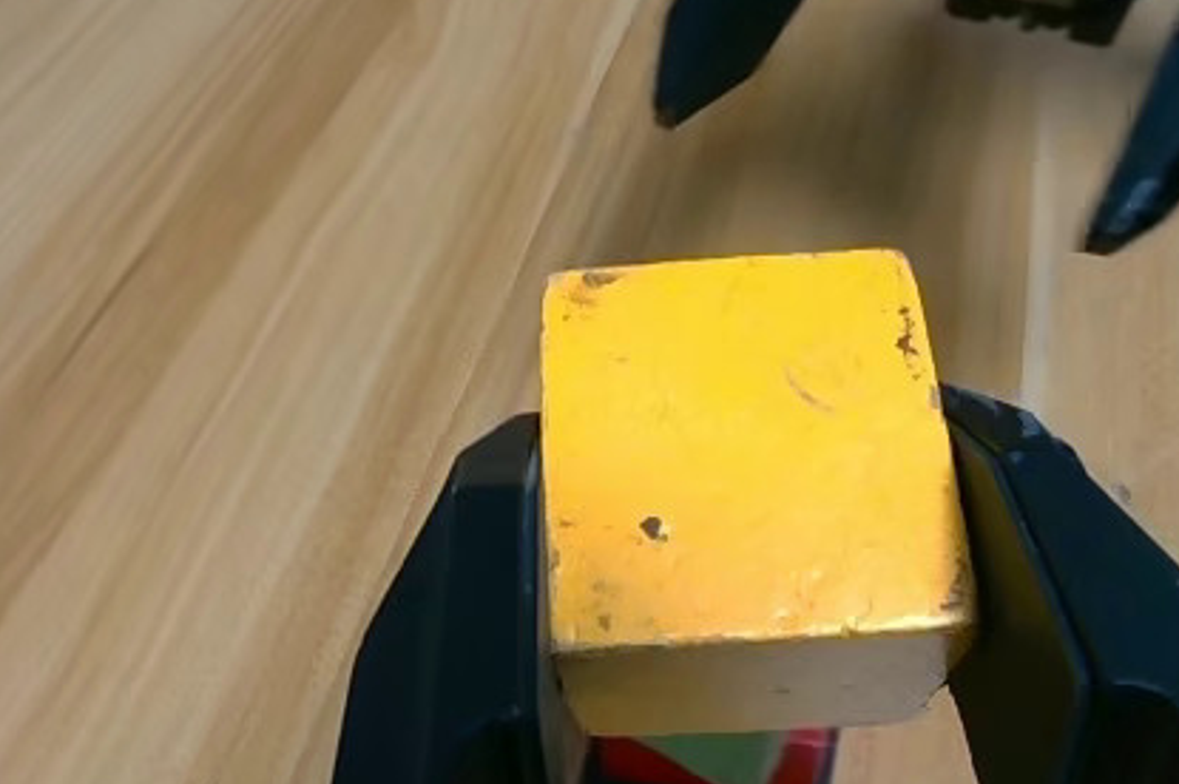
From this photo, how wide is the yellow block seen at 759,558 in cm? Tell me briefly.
Probably around 3.8cm.
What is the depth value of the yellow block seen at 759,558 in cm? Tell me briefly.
It's about 10.0cm away.
